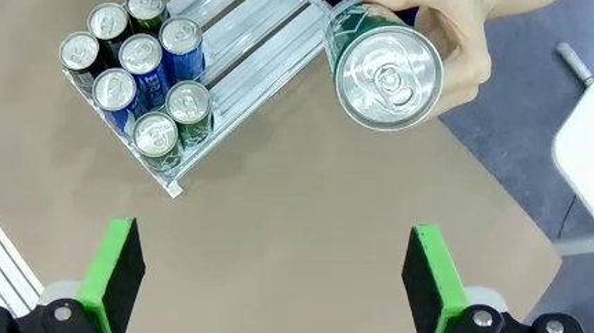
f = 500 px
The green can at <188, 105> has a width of 0.044 meters.
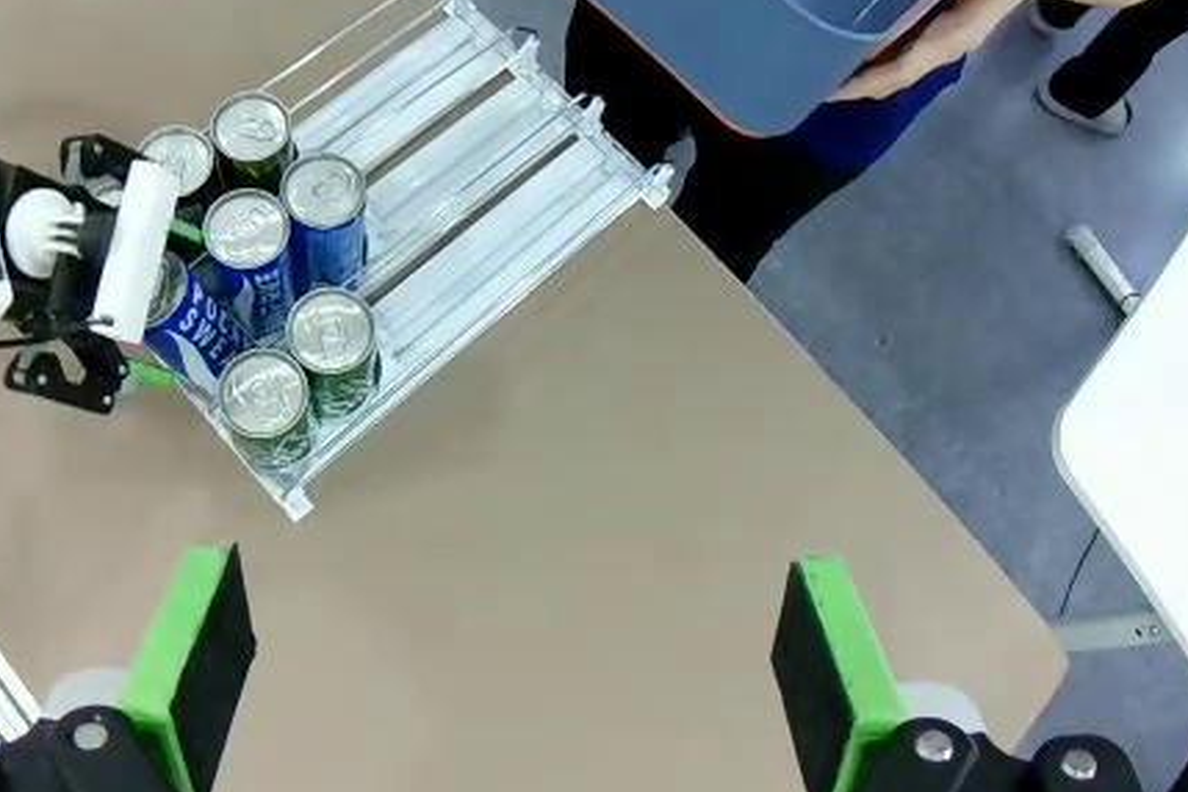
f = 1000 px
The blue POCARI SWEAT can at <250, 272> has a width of 0.052 meters.
